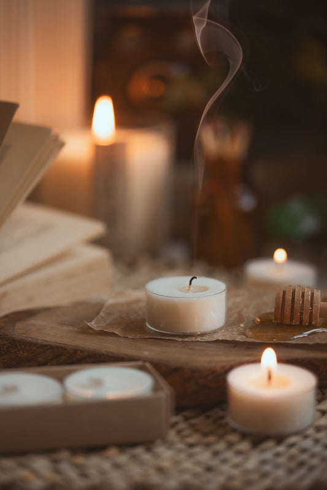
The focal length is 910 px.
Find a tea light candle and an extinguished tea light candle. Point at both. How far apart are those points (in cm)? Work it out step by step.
Tea light candle: at (270, 397), depth ~ 39.3 cm
Extinguished tea light candle: at (107, 383), depth ~ 39.0 cm
Difference in the image plane ~ 7.0 cm
Depth difference = 39.3 - 39.0 = 0.3 cm
Total distance = sqrt(difference in the image plane**2 + depth difference**2) = sqrt(7.0**2 + 0.3**2) = 7.0 cm
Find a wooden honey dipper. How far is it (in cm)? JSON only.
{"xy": [298, 306], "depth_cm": 45.7}
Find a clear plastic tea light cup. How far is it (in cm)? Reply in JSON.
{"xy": [185, 305], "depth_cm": 44.3}
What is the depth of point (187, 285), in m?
0.467
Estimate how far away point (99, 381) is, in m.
0.392
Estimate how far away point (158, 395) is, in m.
0.382
